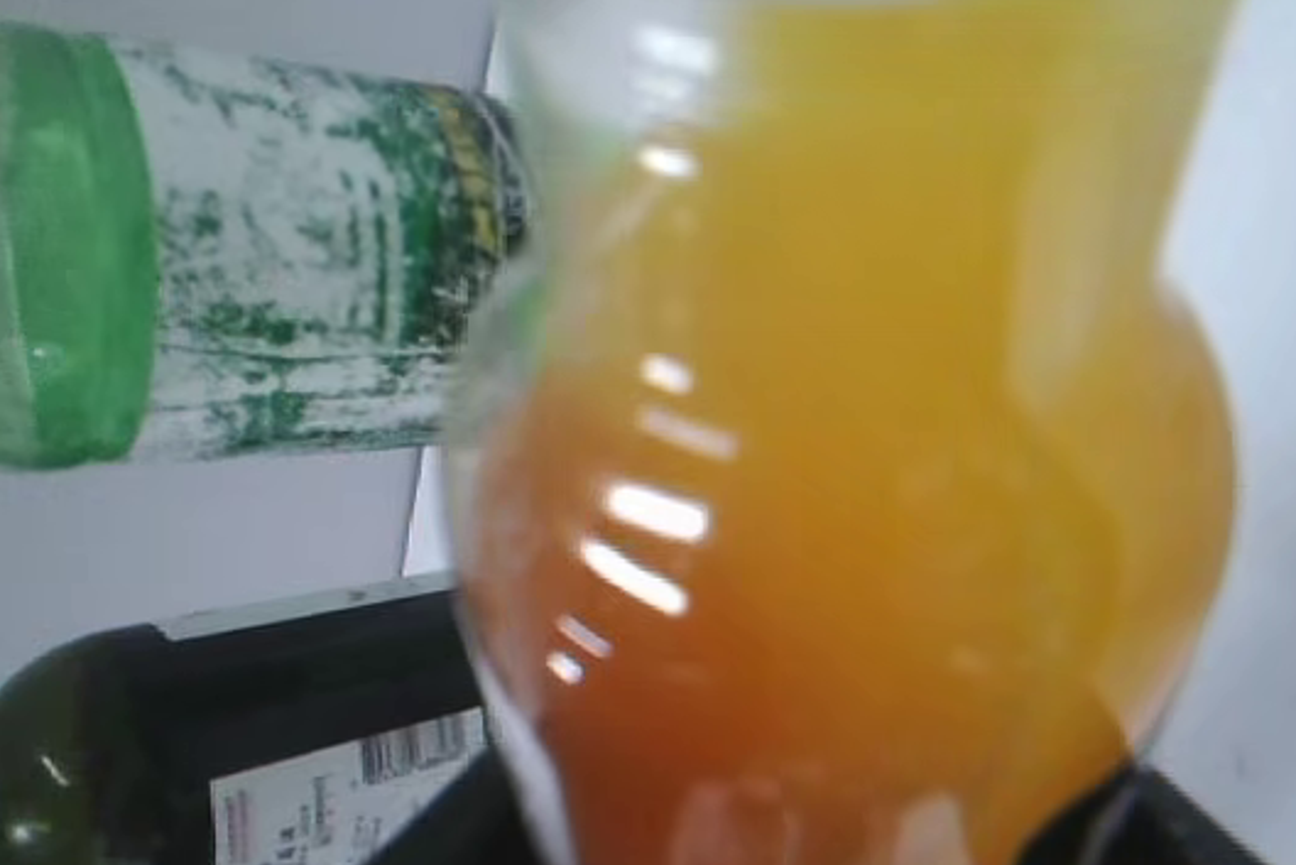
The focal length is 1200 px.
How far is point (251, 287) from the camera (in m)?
0.159
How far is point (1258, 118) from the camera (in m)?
0.200
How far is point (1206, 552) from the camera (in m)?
0.212
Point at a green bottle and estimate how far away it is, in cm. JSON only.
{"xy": [246, 241], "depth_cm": 15.8}
